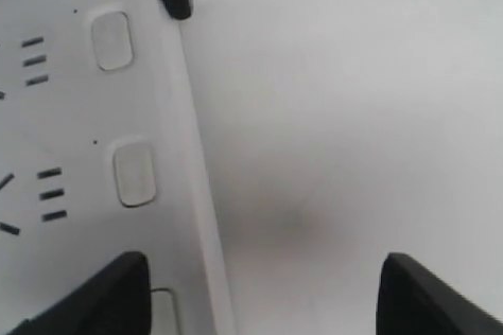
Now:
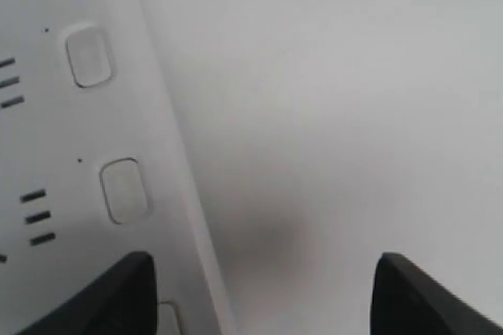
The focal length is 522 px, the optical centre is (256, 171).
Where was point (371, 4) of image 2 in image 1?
[438, 122]
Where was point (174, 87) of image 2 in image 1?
[220, 193]
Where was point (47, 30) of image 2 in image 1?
[95, 141]
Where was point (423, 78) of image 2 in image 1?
[490, 212]
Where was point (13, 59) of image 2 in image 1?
[59, 170]
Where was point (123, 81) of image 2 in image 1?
[167, 202]
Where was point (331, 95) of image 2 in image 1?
[386, 220]
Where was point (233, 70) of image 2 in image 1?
[283, 180]
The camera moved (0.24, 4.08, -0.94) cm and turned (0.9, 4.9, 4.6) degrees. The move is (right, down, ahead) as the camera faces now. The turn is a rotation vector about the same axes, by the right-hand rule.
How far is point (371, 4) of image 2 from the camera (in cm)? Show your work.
Same point in image 1: (438, 122)
Lens distortion: small
Corrected for the turn = (438, 122) rotated by (-0.9, -4.9, -4.6) degrees = (385, 119)
Disparity in y = 119 - 4 = 115 px
Pixels from centre = 119 - 171 = -52 px
Depth = (focal length * move down - pixels from centre * move ahead) / disparity = (522 * 4.08 - (-52) * (-0.94)) / 115 = (2129.76 - 48.88) / 115 = 2080.88 / 115 = 18.1 cm
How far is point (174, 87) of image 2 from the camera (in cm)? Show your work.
Same point in image 1: (220, 193)
Lens distortion: small
Corrected for the turn = (220, 193) rotated by (-0.9, -4.9, -4.6) degrees = (177, 206)
Disparity in y = 206 - 87 = 119 px
Pixels from centre = 206 - 171 = 35 px
Depth = (focal length * move down - pixels from centre * move ahead) / disparity = (522 * 4.08 - 35 * (-0.94)) / 119 = (2129.76 - (-32.9)) / 119 = 2162.66 / 119 = 18.2 cm
